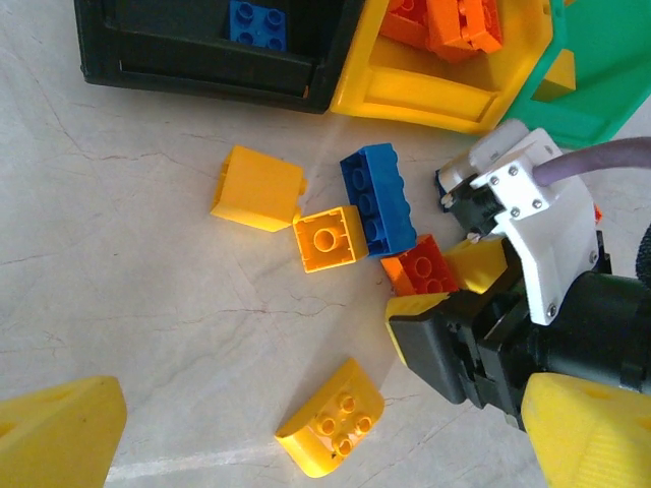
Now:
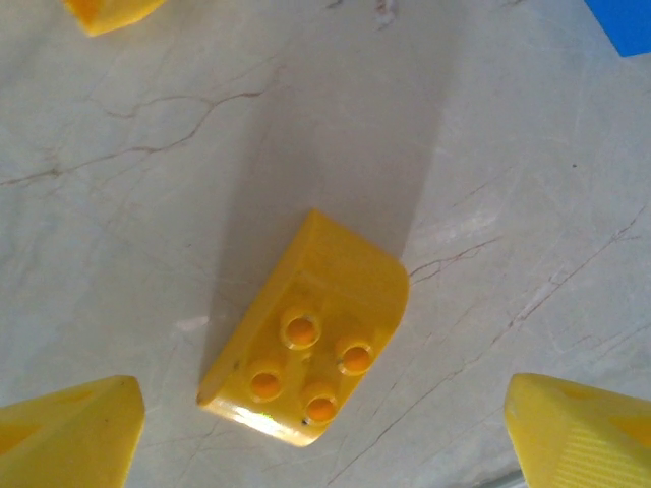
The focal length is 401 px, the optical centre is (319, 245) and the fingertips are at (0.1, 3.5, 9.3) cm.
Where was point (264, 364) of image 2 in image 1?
[329, 417]
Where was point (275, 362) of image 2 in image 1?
[333, 417]
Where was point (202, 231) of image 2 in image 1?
[306, 354]
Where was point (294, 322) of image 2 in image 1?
[347, 399]
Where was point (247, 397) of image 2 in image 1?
[318, 431]
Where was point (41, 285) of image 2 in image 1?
[234, 357]
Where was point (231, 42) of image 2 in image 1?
[341, 285]
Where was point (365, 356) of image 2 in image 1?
[368, 424]
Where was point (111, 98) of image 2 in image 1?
[295, 291]
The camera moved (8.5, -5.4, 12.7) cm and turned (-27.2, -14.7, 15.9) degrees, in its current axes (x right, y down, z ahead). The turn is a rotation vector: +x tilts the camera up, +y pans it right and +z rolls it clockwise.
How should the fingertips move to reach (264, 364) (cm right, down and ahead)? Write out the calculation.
In image 1: (329, 417)
Lens distortion: small
With the camera's turn undone = (329, 417) rotated by (27.2, 14.7, -15.9) degrees = (451, 198)
Shift in x = 451 - 264 = 187 px
Pixels from centre = 451 - 319 = 132 px
Depth = (focal length * move right - pixels from centre * move ahead) / shift = (401 * 8.5 - 132 * 12.7) / 187 = (3408.5 - 1676.4) / 187 = 1732.1 / 187 = 9.3 cm
Right of the camera = (x - centre x) * depth / focal length = (264 - 319) * 9.3 / 401 = -1.3 cm
Down from the camera = (y - centre y) * depth / focal length = (364 - 245) * 9.3 / 401 = 2.8 cm
From the fingertips = (right, down, depth) - fingertips = (-1.3, 2.8, 9.3) - (0.1, 3.5, 9.3) = (-1.4, -0.7, 0.0) cm
Between the fingers? yes
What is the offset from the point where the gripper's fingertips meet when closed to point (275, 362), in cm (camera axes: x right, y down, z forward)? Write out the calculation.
In image 1: (333, 417)
Lens distortion: small
With the camera's turn undone = (333, 417) rotated by (27.2, 14.7, -15.9) degrees = (455, 197)
Shift in x = 455 - 275 = 180 px
Pixels from centre = 455 - 319 = 136 px
Depth = (focal length * move right - pixels from centre * move ahead) / shift = (401 * 8.5 - 136 * 12.7) / 180 = (3408.5 - 1727.2) / 180 = 1681.3 / 180 = 9.3 cm
Right of the camera = (x - centre x) * depth / focal length = (275 - 319) * 9.3 / 401 = -1.0 cm
Down from the camera = (y - centre y) * depth / focal length = (362 - 245) * 9.3 / 401 = 2.7 cm
From the fingertips = (right, down, depth) - fingertips = (-1.0, 2.7, 9.3) - (0.1, 3.5, 9.3) = (-1.1, -0.8, 0.0) cm
Between the fingers? yes
